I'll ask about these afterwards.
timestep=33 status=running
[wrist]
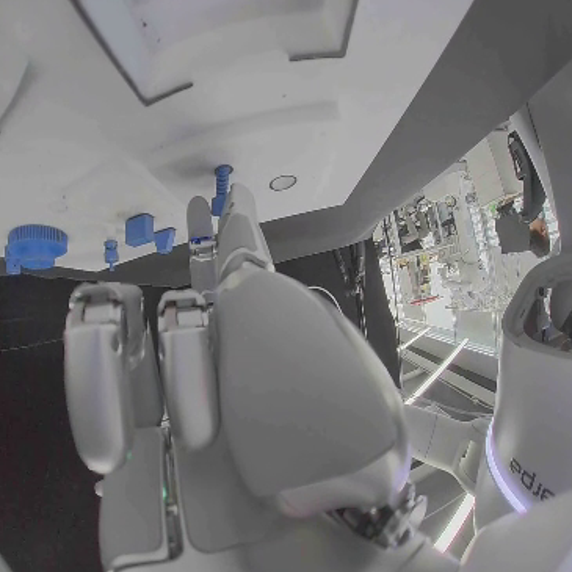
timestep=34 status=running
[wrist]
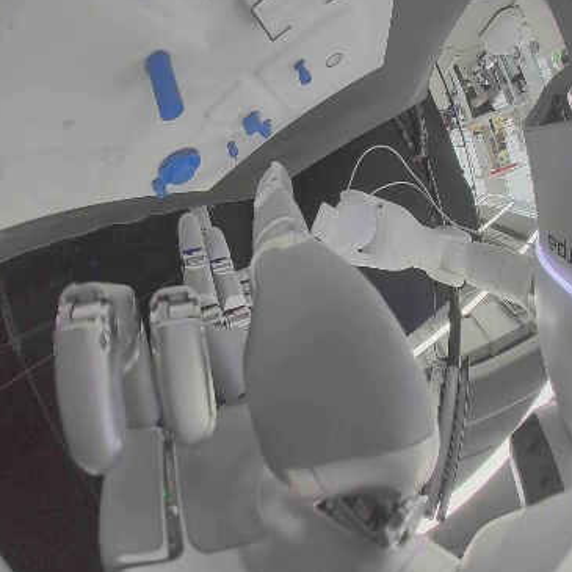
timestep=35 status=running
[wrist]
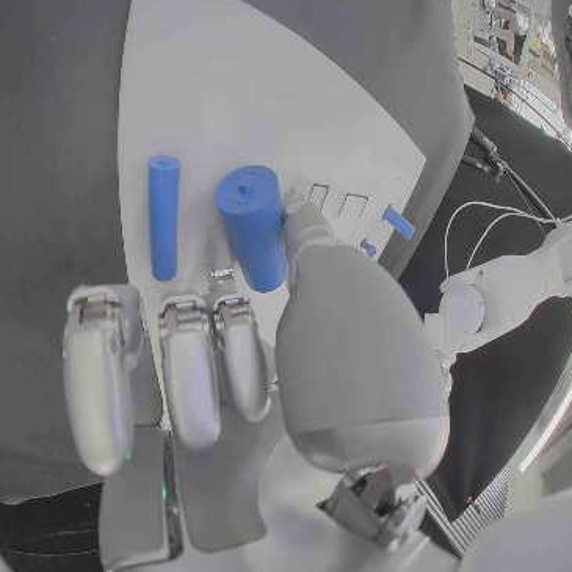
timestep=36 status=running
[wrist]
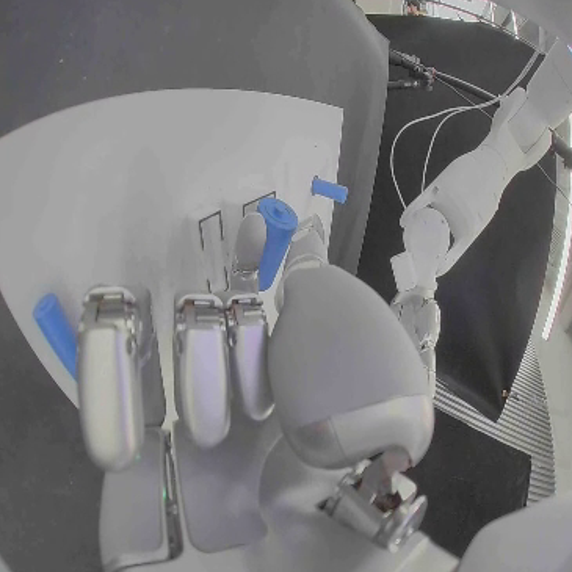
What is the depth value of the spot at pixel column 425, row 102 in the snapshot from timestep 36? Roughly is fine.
Approximately 580 mm.
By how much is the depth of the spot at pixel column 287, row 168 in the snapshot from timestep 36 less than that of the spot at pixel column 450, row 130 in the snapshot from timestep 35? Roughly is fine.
104 mm.
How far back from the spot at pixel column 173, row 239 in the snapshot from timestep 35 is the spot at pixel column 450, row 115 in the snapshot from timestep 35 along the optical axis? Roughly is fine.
Approximately 180 mm.
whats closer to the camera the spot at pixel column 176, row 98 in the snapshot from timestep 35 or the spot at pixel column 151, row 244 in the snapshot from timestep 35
The spot at pixel column 176, row 98 in the snapshot from timestep 35.
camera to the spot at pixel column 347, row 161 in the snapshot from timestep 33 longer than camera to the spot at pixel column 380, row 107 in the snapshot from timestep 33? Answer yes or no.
Yes.
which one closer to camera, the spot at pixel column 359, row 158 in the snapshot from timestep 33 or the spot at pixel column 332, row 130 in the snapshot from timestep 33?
The spot at pixel column 332, row 130 in the snapshot from timestep 33.
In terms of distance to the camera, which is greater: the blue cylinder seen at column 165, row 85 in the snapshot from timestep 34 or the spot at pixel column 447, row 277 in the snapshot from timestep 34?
The spot at pixel column 447, row 277 in the snapshot from timestep 34.
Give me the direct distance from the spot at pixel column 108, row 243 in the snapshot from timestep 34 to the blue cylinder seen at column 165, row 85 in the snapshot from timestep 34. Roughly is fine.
Approximately 769 mm.
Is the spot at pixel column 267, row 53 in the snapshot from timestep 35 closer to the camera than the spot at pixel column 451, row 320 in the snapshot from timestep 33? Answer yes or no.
Yes.
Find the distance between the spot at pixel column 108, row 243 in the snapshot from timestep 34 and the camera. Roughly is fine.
Approximately 607 mm.
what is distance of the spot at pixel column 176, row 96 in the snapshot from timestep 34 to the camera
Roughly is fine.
Approximately 98 mm.
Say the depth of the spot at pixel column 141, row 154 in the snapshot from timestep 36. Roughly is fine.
Approximately 89 mm.
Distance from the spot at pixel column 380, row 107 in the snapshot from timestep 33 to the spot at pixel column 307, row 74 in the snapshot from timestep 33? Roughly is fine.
Approximately 54 mm.
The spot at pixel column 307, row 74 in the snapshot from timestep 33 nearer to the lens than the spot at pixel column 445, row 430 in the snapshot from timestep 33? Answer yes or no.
Yes.
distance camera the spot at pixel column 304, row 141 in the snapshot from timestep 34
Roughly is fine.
Approximately 449 mm.
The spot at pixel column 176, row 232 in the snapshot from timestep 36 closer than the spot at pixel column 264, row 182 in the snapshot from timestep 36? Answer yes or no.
Yes.
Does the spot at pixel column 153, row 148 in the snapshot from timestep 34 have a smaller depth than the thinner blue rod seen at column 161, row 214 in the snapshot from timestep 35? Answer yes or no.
No.
